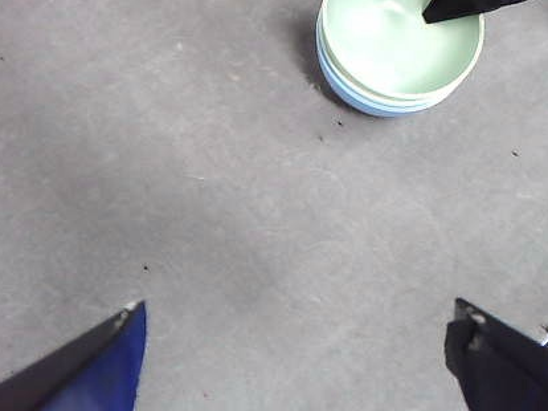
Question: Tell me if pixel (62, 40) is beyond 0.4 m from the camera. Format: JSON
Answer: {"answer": true}

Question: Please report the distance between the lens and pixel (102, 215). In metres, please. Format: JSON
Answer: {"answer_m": 0.503}

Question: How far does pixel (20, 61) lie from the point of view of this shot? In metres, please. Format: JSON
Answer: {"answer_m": 0.556}

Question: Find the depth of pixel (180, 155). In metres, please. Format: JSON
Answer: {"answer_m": 0.530}

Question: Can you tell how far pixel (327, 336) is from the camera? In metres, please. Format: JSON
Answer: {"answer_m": 0.477}

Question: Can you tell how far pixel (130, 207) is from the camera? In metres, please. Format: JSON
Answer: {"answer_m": 0.507}

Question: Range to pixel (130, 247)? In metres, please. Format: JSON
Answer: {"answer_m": 0.493}

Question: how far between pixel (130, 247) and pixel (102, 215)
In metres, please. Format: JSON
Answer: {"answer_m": 0.037}

